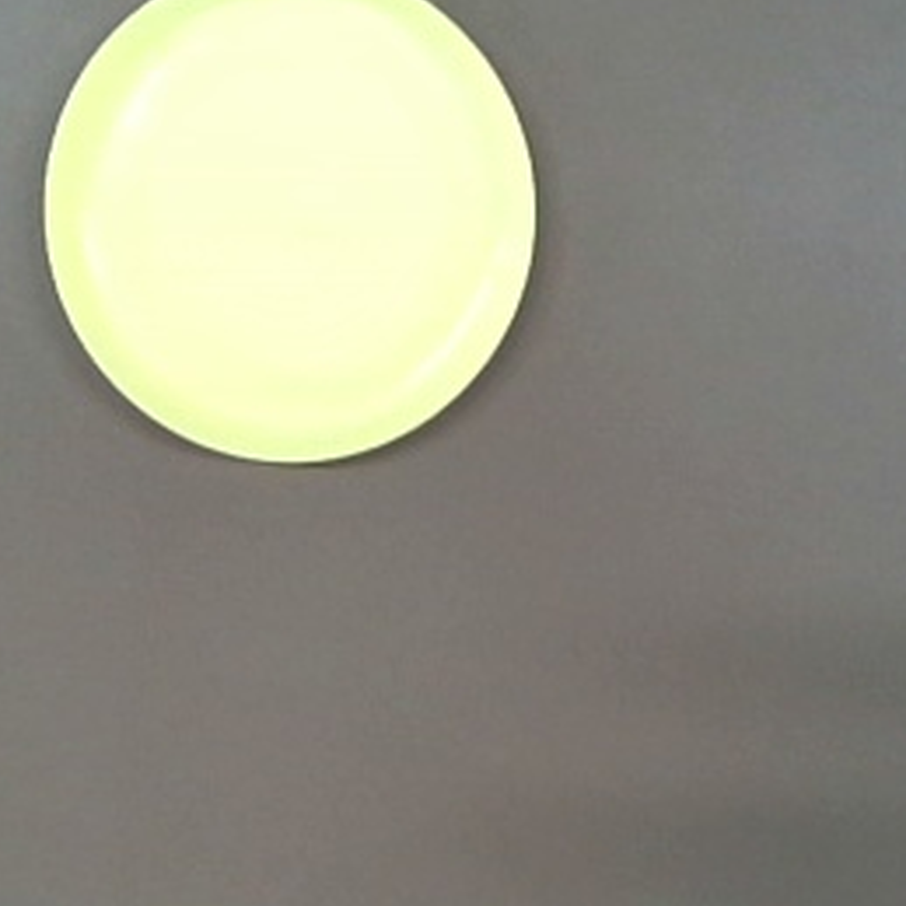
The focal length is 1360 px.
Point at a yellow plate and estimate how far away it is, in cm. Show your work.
Pixel: (292, 204)
Opposite edges: (47, 209), (533, 209)
Size in the image = 533 - 47 = 486 px
True size ≈ 18.5 cm
Depth = focal length × true size / size in the image = 1360 × 18.5 / 486 = 51.8 cm
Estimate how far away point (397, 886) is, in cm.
58.9
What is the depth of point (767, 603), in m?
0.558
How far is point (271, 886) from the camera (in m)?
0.590
